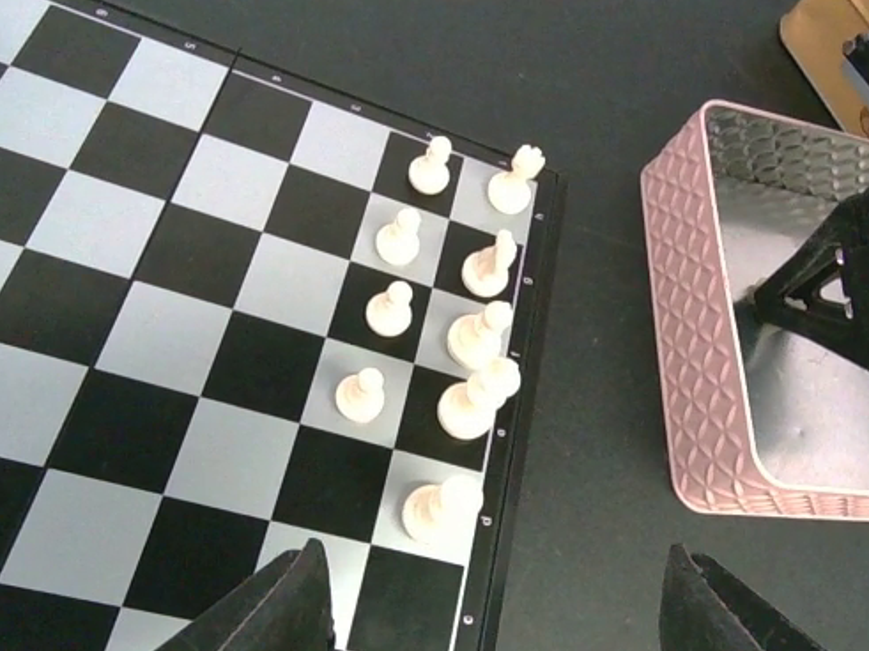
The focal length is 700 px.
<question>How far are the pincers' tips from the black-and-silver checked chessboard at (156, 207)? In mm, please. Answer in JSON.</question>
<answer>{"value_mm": 196}</answer>
